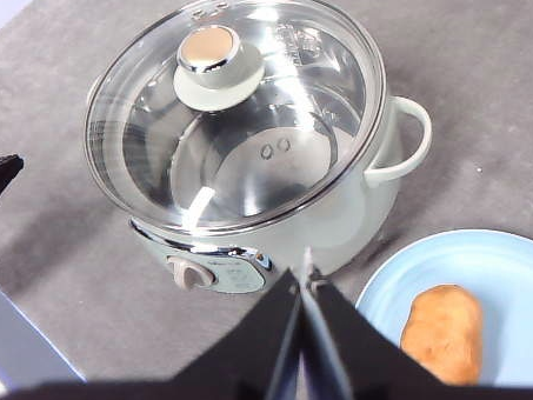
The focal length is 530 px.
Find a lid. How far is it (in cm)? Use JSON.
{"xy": [188, 90], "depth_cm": 38.9}
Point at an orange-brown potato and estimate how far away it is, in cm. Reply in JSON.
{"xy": [441, 337], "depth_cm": 37.0}
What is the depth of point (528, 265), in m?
0.426
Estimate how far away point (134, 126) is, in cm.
45.8
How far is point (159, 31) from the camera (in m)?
0.452
